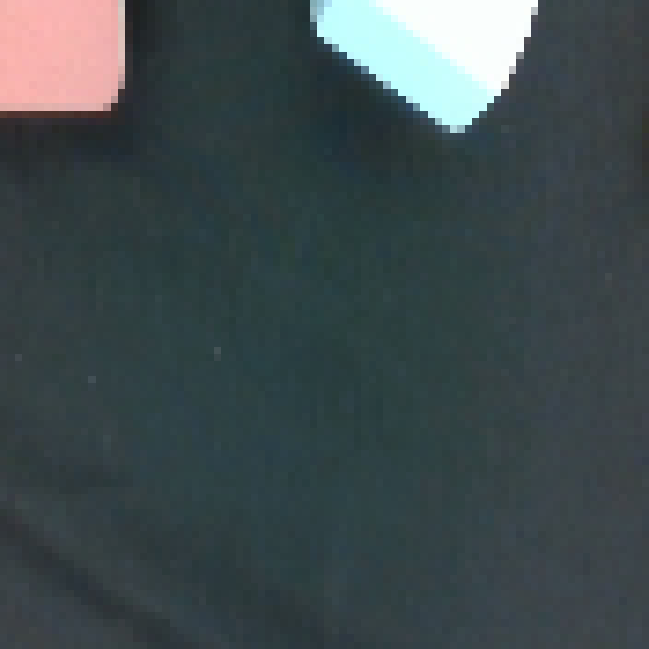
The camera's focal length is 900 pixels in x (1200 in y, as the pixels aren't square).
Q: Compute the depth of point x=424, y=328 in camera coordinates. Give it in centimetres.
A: 35.2
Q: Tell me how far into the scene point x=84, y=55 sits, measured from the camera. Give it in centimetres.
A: 30.0
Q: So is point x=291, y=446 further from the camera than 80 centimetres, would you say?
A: No
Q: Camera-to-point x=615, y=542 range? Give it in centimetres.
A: 38.6
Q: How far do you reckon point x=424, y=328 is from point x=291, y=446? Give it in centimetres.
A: 6.5
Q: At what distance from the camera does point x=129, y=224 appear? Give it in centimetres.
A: 33.4
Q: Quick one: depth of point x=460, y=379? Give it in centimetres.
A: 35.9
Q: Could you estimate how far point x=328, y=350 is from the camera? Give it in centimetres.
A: 35.4
